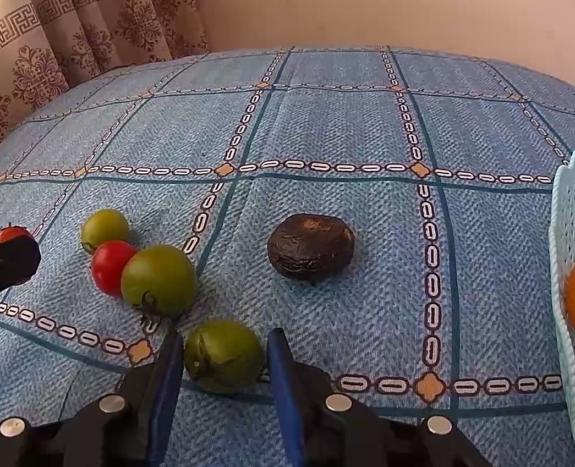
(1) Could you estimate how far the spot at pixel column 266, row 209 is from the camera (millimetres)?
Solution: 192
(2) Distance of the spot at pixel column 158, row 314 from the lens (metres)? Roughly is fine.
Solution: 0.14
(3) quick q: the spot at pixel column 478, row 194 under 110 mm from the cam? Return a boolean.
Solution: False
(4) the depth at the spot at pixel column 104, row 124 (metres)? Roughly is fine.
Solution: 0.29
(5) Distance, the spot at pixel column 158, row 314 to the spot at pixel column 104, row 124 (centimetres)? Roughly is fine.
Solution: 24
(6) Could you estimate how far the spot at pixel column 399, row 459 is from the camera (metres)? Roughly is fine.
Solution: 0.06
